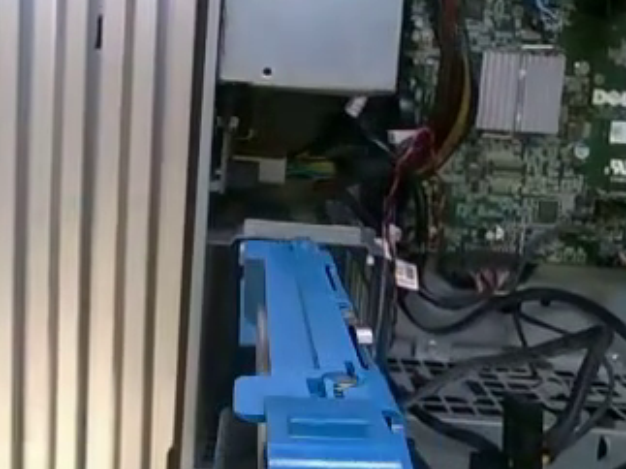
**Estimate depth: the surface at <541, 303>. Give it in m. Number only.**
0.461

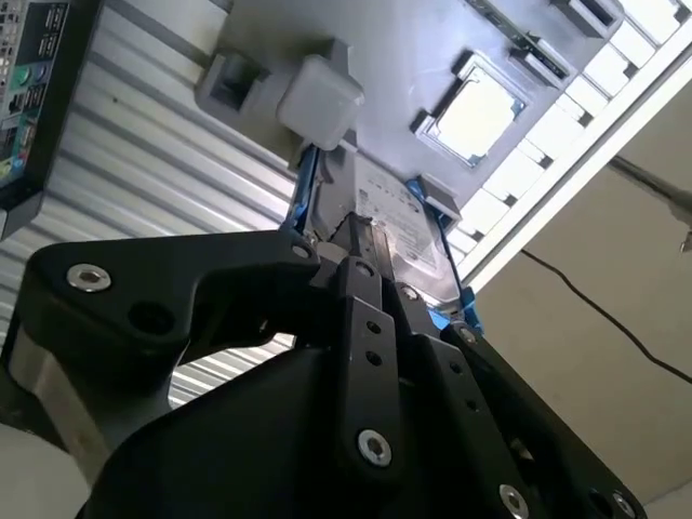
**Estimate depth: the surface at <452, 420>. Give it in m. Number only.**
0.079

